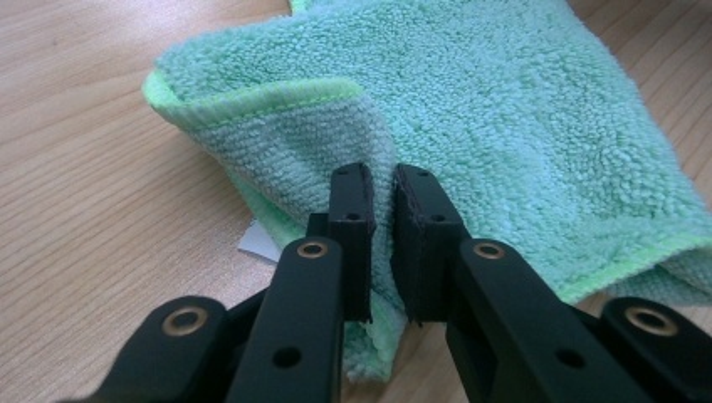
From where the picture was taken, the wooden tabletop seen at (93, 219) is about 11.2 cm away.
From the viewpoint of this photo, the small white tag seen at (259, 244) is 11.0 cm away.
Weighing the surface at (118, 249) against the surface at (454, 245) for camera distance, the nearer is the surface at (454, 245).
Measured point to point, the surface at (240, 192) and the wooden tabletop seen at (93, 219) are 4.6 cm apart.
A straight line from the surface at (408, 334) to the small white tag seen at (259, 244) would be 5.1 cm long.
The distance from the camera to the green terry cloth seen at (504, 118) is 12.5 cm.
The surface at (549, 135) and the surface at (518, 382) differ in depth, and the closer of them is the surface at (518, 382).
